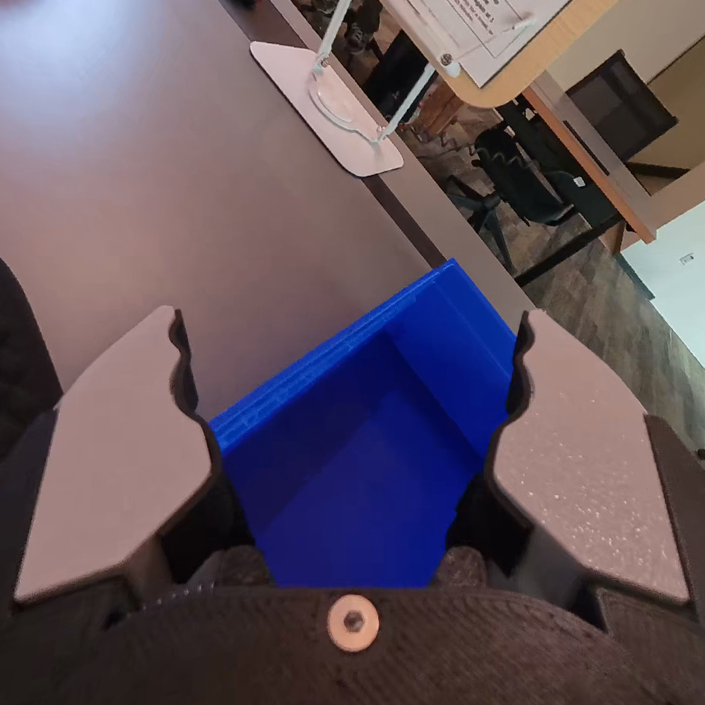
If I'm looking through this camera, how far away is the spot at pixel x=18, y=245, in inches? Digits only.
10.1
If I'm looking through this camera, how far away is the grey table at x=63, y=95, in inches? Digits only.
12.8
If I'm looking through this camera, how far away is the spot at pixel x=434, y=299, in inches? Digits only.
15.1
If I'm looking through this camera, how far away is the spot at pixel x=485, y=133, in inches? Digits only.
75.7
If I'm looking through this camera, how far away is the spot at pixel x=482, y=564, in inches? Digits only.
2.4
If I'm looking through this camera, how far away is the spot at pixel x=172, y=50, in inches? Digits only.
17.0
